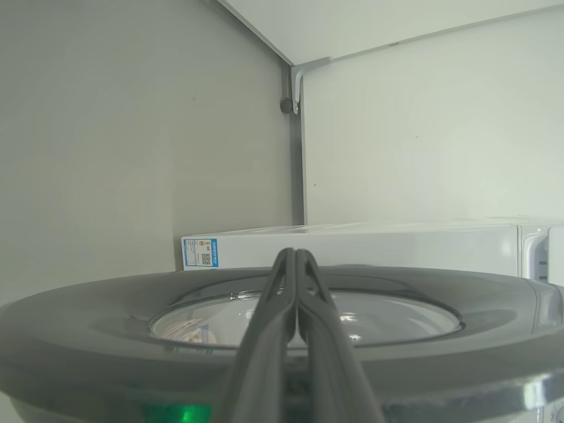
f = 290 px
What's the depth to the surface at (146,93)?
648 millimetres
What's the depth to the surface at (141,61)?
644 millimetres
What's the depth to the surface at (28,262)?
429 millimetres
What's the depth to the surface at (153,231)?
626 millimetres
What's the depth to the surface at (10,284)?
406 millimetres
